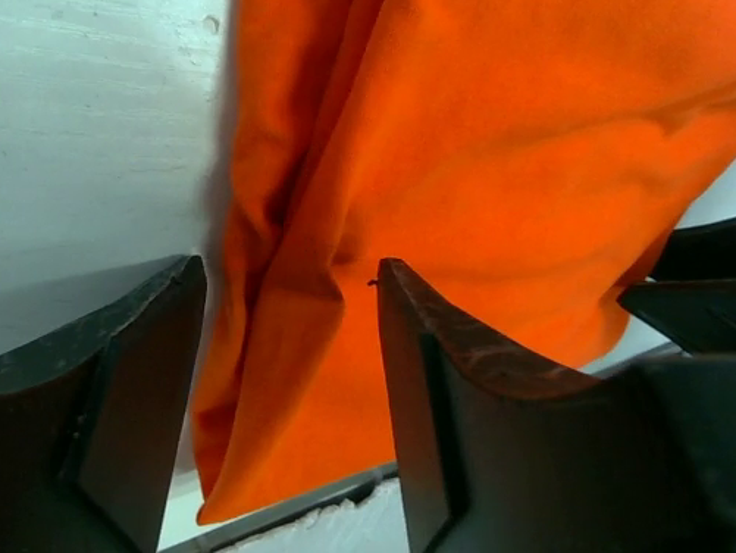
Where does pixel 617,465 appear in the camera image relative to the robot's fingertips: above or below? below
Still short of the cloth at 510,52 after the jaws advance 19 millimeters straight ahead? yes
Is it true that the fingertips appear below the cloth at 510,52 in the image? yes
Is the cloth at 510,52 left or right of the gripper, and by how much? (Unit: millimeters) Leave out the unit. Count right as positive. +52
